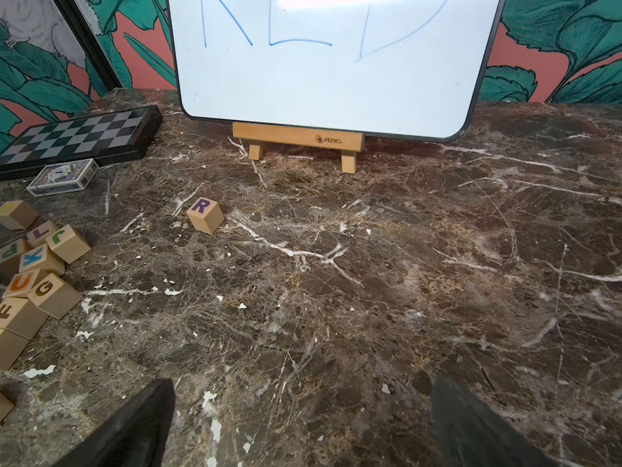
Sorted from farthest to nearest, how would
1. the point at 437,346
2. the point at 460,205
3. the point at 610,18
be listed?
the point at 610,18 → the point at 460,205 → the point at 437,346

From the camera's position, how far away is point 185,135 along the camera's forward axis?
50.1 cm

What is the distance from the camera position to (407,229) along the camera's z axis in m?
0.313

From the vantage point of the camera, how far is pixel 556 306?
0.245 m

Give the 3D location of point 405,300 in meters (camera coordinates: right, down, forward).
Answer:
(0.091, 0.061, 0.259)

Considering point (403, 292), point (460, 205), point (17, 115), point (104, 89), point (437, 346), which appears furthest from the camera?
point (104, 89)

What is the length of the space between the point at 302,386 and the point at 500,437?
0.585 feet

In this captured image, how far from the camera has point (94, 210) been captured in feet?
1.256

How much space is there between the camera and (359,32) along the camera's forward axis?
0.315 metres

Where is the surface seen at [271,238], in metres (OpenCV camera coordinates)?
(-0.050, 0.006, 0.322)

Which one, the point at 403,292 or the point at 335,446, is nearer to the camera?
the point at 335,446

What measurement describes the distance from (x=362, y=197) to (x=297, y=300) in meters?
0.161

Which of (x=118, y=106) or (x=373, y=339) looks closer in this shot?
(x=373, y=339)

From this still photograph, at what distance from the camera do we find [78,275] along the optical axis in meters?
0.308

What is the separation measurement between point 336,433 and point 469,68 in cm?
35.6

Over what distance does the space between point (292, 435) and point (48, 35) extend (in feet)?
2.965

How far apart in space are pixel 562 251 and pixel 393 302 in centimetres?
18.3

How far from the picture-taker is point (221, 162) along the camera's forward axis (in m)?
0.432

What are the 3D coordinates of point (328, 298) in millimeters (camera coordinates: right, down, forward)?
(17, 61, 266)

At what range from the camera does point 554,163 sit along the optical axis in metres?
0.362

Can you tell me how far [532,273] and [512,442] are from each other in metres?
0.266

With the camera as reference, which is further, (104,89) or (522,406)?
(104,89)

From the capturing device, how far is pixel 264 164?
41.8 cm
